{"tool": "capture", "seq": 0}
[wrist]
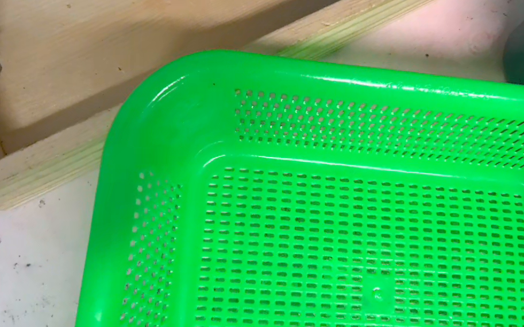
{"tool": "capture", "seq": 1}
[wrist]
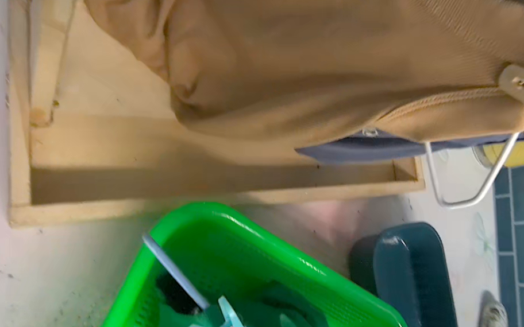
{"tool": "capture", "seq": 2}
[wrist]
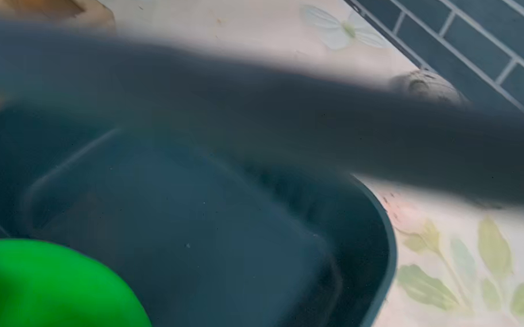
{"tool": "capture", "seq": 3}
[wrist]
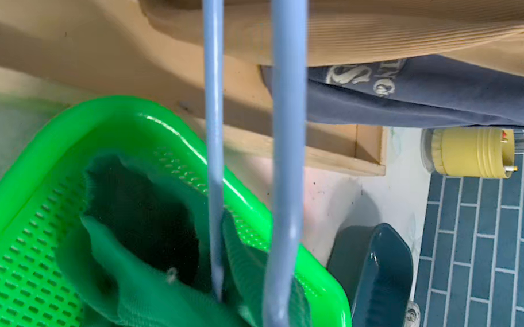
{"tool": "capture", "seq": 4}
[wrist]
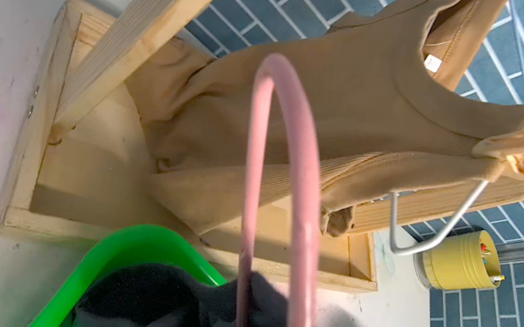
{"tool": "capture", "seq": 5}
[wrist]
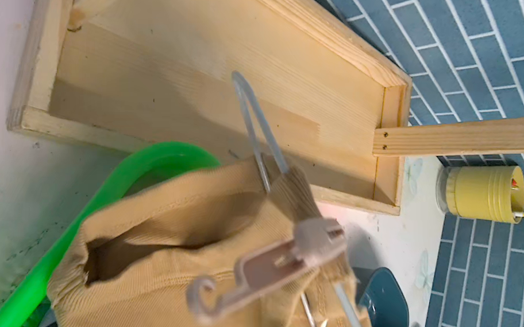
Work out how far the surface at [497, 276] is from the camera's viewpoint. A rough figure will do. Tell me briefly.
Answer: It's 85 centimeters away.
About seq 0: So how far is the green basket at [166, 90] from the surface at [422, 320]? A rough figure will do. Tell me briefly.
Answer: They're about 24 centimeters apart.
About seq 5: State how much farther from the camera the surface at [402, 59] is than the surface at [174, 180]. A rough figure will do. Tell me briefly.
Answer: It's 39 centimeters farther away.
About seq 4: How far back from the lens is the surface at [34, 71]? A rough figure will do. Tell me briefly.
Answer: 43 centimeters.
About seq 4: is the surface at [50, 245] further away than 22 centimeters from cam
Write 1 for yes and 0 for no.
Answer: 1
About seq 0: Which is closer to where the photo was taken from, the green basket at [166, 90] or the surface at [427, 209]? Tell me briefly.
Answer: The nearer one is the green basket at [166, 90].
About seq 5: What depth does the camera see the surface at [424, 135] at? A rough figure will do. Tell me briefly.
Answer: 62 centimeters, roughly.
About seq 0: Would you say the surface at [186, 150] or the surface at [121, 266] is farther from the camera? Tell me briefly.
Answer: The surface at [186, 150] sits farther back.
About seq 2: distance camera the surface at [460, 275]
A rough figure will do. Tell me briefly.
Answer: Looks like 31 centimeters.
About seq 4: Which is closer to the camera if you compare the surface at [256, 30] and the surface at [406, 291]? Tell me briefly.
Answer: The surface at [256, 30] is nearer.
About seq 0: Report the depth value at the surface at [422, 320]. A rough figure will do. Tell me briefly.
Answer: Estimated at 29 centimeters.
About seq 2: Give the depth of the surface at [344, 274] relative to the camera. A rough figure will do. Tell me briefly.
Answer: Somewhere near 28 centimeters.
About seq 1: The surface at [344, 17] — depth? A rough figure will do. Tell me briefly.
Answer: Looks like 28 centimeters.
